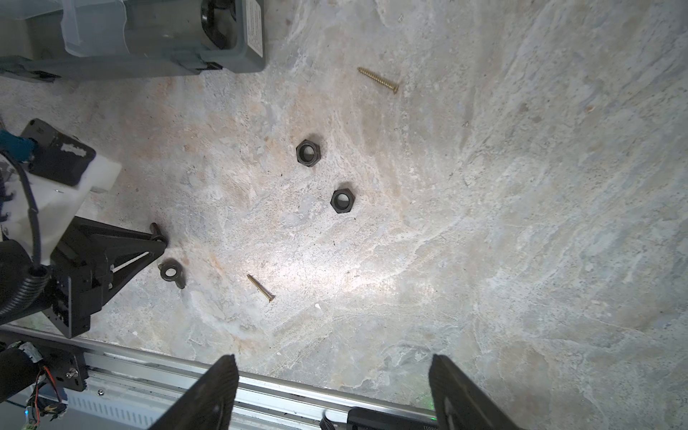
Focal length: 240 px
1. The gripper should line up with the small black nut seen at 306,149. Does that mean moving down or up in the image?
Up.
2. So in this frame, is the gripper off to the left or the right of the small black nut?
Right.
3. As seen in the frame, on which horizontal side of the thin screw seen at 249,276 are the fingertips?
Right.
